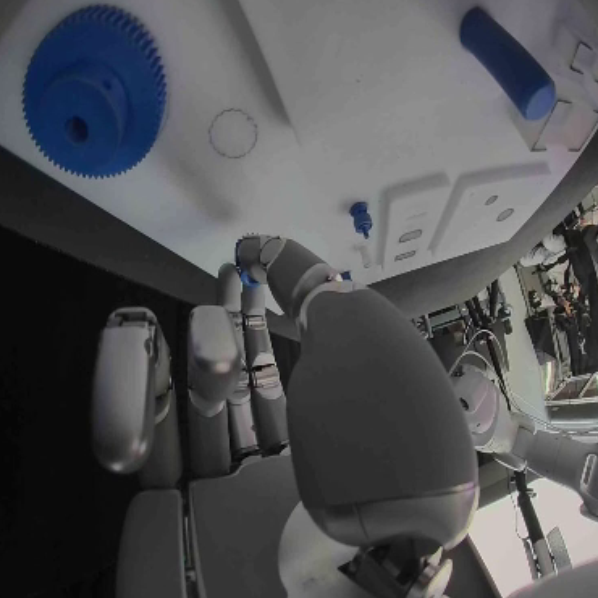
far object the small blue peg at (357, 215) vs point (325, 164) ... The small blue peg at (357, 215).
